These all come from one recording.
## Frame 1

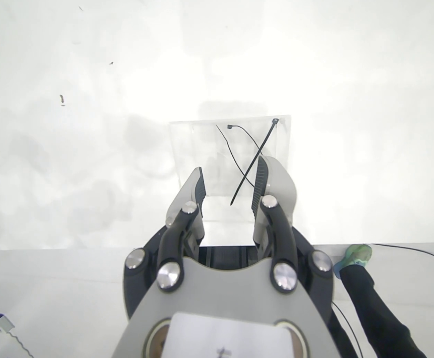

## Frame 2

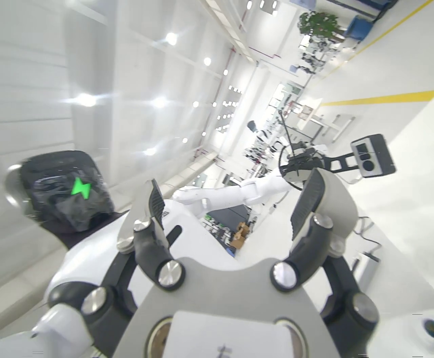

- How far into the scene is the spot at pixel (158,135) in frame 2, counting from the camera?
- Depth: 235.6 inches.
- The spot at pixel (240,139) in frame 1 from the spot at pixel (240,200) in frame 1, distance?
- 2.9 inches or so.
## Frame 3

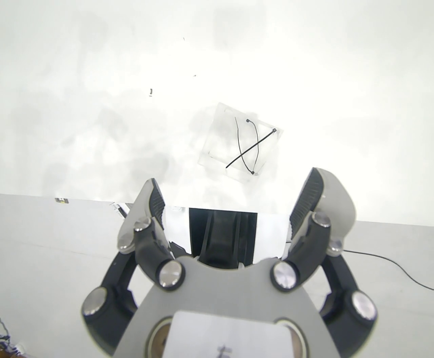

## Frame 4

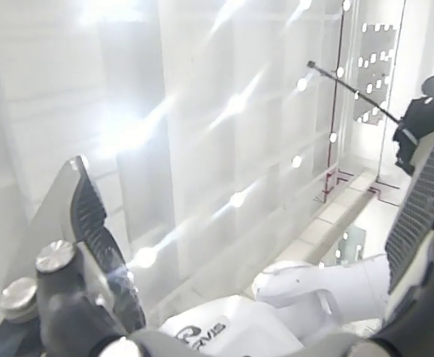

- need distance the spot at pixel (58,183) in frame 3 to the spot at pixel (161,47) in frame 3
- 14.1 inches
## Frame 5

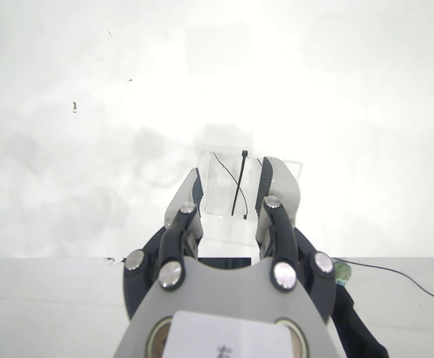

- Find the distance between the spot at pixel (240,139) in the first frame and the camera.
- Estimated at 6.2 inches.
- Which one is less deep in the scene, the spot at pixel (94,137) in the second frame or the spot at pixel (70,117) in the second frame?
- That would be the spot at pixel (70,117) in the second frame.
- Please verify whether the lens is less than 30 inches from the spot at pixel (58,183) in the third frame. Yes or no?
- Yes.
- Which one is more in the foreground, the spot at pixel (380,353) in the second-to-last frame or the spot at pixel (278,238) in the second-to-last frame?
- It's the spot at pixel (380,353) in the second-to-last frame.
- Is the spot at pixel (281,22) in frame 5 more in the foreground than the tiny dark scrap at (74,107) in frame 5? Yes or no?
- Yes.
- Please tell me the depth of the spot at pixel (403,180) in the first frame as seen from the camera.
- 5.5 inches or so.
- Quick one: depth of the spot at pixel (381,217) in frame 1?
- I'd say 6.3 inches.
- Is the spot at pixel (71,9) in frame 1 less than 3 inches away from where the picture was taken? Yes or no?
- No.
